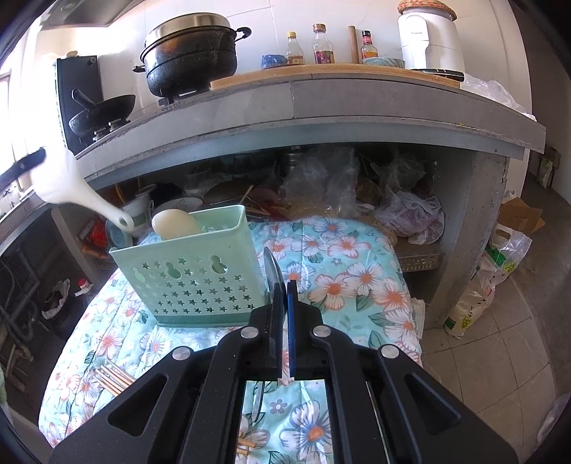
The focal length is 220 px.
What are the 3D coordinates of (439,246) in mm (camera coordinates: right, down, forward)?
(450, 30, 513)

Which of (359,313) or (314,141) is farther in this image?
(314,141)

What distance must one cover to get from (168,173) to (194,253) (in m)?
1.020

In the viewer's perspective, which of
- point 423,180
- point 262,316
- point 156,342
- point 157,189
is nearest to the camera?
point 262,316

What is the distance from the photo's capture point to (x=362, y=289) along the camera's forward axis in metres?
0.298

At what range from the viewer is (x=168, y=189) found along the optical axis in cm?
100.3

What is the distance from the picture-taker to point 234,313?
0.267m

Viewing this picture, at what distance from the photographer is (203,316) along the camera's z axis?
27.2 cm

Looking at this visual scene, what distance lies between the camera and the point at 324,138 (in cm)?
34.6

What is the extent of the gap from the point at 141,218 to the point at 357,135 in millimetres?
822

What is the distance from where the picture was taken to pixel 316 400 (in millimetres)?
181

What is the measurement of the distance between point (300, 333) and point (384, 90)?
33.1 cm

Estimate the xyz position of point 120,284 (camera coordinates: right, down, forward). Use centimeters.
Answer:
(-34.1, 10.2, 36.2)

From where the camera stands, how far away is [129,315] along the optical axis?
298 mm

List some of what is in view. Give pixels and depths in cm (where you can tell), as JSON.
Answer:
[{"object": "metal spoon", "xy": [271, 271]}, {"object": "green utensil basket", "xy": [193, 271], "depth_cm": 22.9}, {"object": "floral cloth", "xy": [342, 257], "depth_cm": 35.3}]

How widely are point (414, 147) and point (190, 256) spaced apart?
2.145 ft

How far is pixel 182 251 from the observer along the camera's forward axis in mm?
214

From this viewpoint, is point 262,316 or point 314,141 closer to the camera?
point 262,316
